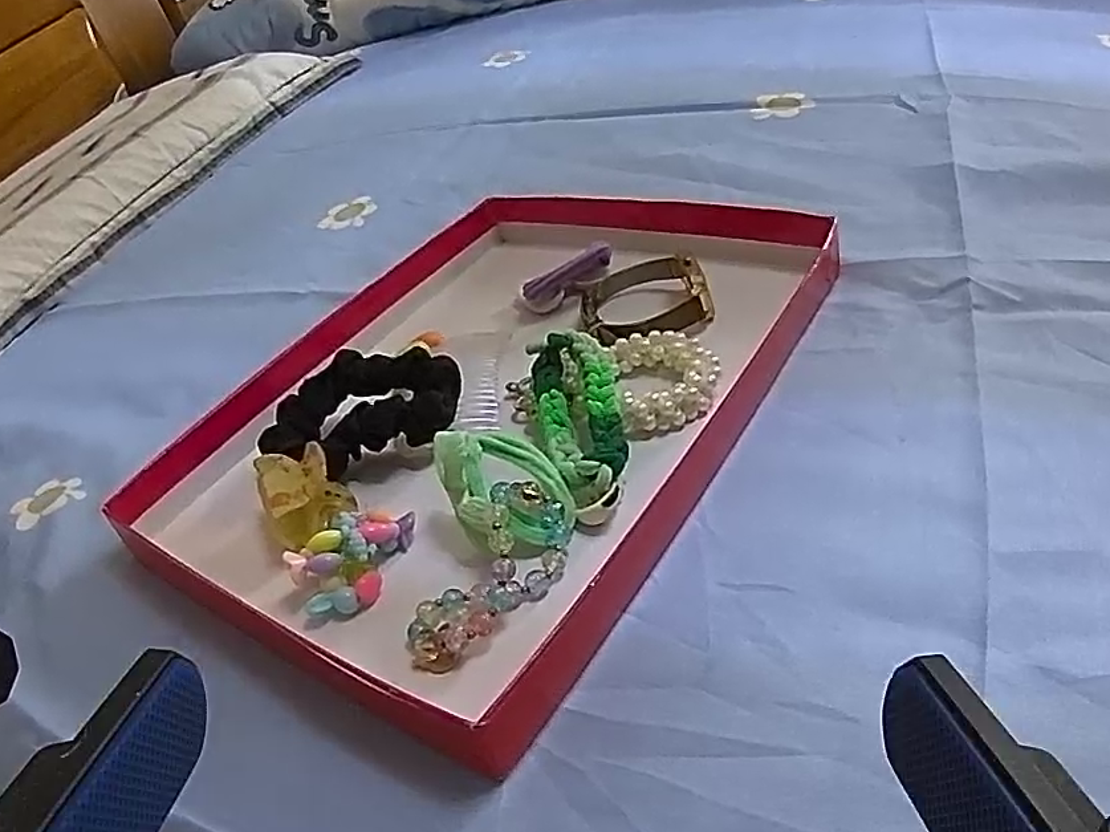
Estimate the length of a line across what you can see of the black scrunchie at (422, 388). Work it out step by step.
Actual span ≈ 9.2 cm
Edges: (259, 450), (458, 366)
Apparent span = √((458 - 259)² + (450 - 366)²) = 216 px
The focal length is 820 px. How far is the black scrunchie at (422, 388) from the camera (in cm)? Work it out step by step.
Depth = focal length · actual span / apparent span = 820 · 9.2 / 216 = 34.9 cm
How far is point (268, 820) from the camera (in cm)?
20.7
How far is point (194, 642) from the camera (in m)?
0.27
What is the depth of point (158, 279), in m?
0.58
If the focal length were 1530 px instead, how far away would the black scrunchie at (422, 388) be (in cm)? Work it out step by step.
Depth = focal length · actual span / apparent span = 1530 · 9.2 / 216 = 65.2 cm
